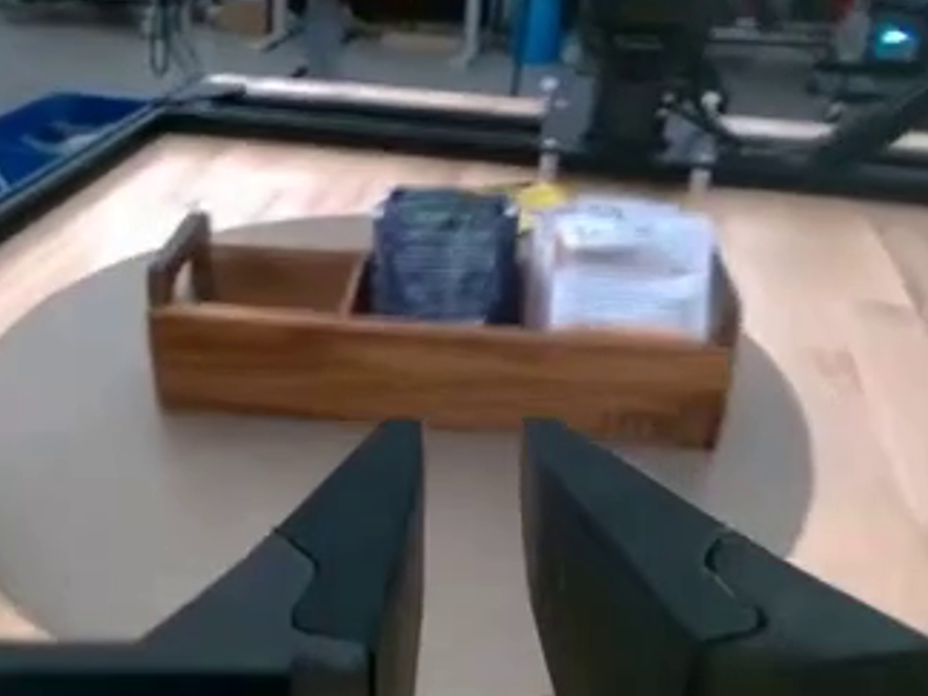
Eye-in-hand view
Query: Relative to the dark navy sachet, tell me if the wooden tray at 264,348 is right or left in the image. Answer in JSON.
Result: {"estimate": "left"}
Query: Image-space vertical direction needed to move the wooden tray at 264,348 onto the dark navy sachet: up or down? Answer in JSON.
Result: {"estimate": "up"}
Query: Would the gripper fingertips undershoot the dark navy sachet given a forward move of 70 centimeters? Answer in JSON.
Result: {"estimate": false}
